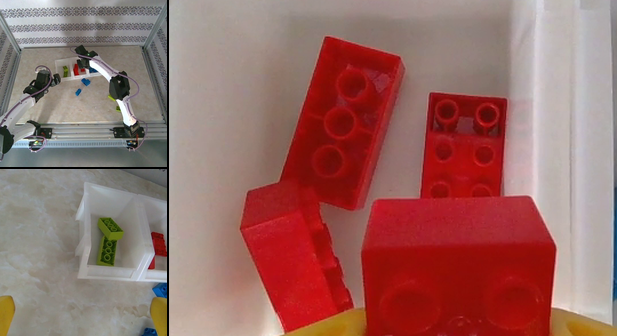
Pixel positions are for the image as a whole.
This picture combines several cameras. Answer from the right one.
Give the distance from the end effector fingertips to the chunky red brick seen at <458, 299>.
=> 2.1 cm
